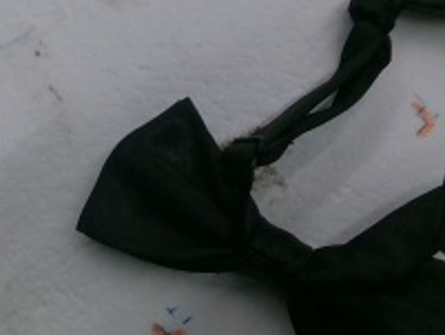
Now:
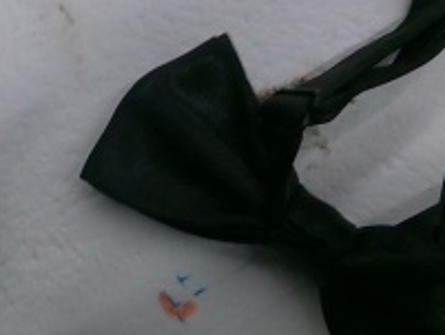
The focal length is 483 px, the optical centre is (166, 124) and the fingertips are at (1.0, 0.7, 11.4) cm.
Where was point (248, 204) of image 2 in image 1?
[217, 237]
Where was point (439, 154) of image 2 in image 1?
[380, 179]
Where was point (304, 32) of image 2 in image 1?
[255, 88]
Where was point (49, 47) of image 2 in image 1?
[43, 122]
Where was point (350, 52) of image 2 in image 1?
[294, 101]
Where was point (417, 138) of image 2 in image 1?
[359, 168]
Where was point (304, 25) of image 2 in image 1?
[254, 83]
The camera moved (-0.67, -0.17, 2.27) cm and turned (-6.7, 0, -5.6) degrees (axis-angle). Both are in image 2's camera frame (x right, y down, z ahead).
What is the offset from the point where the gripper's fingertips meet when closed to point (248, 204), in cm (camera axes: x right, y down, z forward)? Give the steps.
Same point in image 1: (217, 237)
Lens distortion: small
Without the rotation = (217, 237) rotated by (6.7, 0, 5.6) degrees = (208, 183)
Disparity in x = 208 - 248 = -40 px
Pixels from centre = 208 - 166 = 42 px
Depth = (focal length * move right - pixels from centre * move ahead) / disparity = (483 * (-0.67) - 42 * 2.27) / (-40) = (-323.61 - 95.34) / (-40) = -418.95 / (-40) = 10.5 cm
Right of the camera = (x - centre x) * depth / focal length = (248 - 166) * 10.5 / 483 = 1.8 cm
Down from the camera = (y - centre y) * depth / focal length = (204 - 124) * 10.5 / 483 = 1.7 cm
Offset = (right, down, depth) - fingertips = (1.8, 1.7, 10.5) - (1.0, 0.7, 11.4) = (0.8, 1.0, -0.9) cm
Would closing now pinch that exact spot? yes
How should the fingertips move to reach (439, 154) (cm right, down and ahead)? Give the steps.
Same point in image 1: (380, 179)
Lens distortion: small
Without the rotation = (380, 179) rotated by (6.7, 0, 5.6) degrees = (375, 143)
Disparity in x = 375 - 439 = -64 px
Pixels from centre = 375 - 166 = 209 px
Depth = (focal length * move right - pixels from centre * move ahead) / disparity = (483 * (-0.67) - 209 * 2.27) / (-64) = (-323.61 - 474.43) / (-64) = -798.04 / (-64) = 12.5 cm
Right of the camera = (x - centre x) * depth / focal length = (439 - 166) * 12.5 / 483 = 7.1 cm
Down from the camera = (y - centre y) * depth / focal length = (154 - 124) * 12.5 / 483 = 0.8 cm
Offset = (right, down, depth) - fingertips = (7.1, 0.8, 12.5) - (1.0, 0.7, 11.4) = (6.1, 0.1, 1.1) cm
Would closing now pinch that exact spot? no
